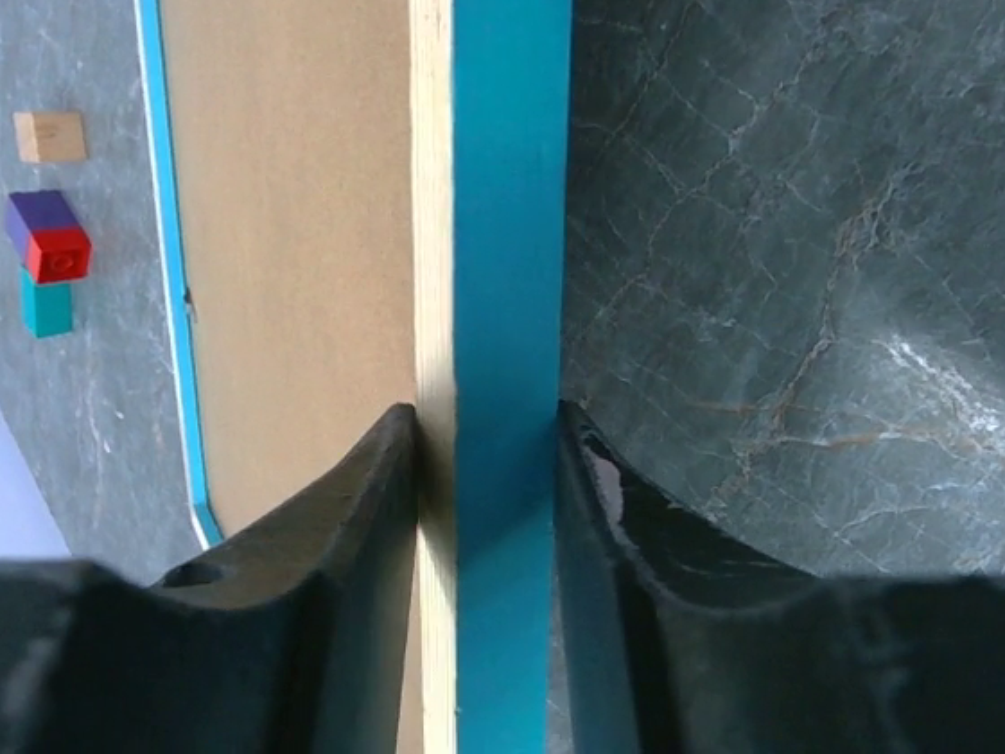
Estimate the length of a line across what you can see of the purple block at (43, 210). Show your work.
Physical span ≈ 4.1 cm
Edges: (7, 231), (63, 199)
Span in the image = √((63 - 7)² + (231 - 199)²) = 64 px
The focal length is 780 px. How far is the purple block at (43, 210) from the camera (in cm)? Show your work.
Distance from the camera = focal length × physical span / span in the image = 780 × 4.1 / 64 = 50.0 cm
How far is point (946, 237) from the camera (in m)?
0.18
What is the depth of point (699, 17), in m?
0.21
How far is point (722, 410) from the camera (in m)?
0.23
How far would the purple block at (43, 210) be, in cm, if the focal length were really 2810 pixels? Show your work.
Distance from the camera = focal length × physical span / span in the image = 2810 × 4.1 / 64 = 180.0 cm
